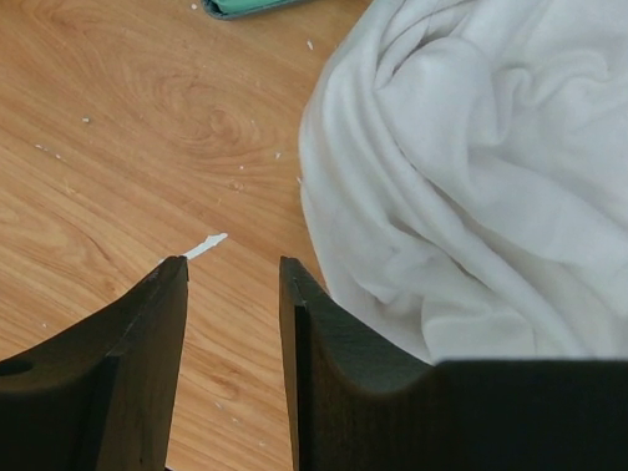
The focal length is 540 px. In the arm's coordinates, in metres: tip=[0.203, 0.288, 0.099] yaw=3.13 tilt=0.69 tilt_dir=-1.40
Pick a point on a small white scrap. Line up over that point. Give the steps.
Small white scrap: at (212, 241)
Spot straight below the gripper: (268, 211)
Offset right in the picture: about -0.025 m
Offset up in the picture: about -0.013 m
Picture right, in the arm's axes = (cos(yaw), sin(yaw)) = (cos(3.13), sin(3.13)) = (-1.000, 0.012)
Picture up, in the arm's axes = (-sin(yaw), cos(yaw)) = (-0.012, -1.000)
Move = offset right * picture right + offset up * picture up = -0.025 * (-1.000, 0.012) + (-0.013) * (-0.012, -1.000) = (0.025, 0.013) m
New position = tip + move = (0.203, 0.288) + (0.025, 0.013) = (0.228, 0.301) m
Distance to move = sqrt(0.025^2 + 0.013^2) = 0.028 m
Already lined up (within 0.02 m)? 0.028 >= 0.02, so no
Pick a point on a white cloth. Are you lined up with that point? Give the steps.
White cloth: at (546, 122)
Spot straight below the gripper: (268, 211)
Offset right in the picture: about 0.100 m
Offset up in the picture: about 0.039 m
Picture right, in the arm's axes = (cos(yaw), sin(yaw)) = (cos(3.13), sin(3.13)) = (-1.000, 0.012)
Picture up, in the arm's axes = (-sin(yaw), cos(yaw)) = (-0.012, -1.000)
Move = offset right * picture right + offset up * picture up = 0.100 * (-1.000, 0.012) + 0.039 * (-0.012, -1.000) = (-0.100, -0.038) m
New position = tip + move = (0.203, 0.288) + (-0.100, -0.038) = (0.103, 0.250) m
Distance to move = sqrt((-0.100)^2 + (-0.038)^2) = 0.107 m
Lined up (within 0.02 m)? 0.107 >= 0.02, so no
